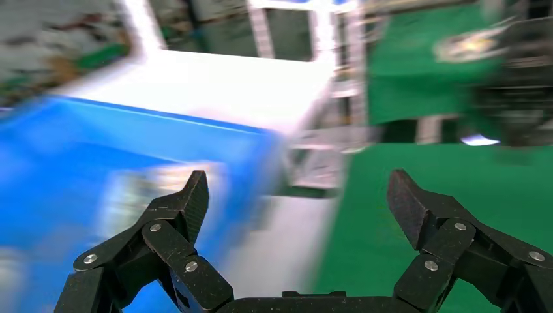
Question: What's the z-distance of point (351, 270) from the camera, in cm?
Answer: 55.4

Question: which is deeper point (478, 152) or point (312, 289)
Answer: point (478, 152)

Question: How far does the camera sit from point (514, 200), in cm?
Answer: 60.7

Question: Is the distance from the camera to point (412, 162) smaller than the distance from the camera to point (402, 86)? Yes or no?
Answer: yes

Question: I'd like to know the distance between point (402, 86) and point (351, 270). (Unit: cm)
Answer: 120.8

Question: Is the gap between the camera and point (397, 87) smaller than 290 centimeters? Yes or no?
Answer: yes

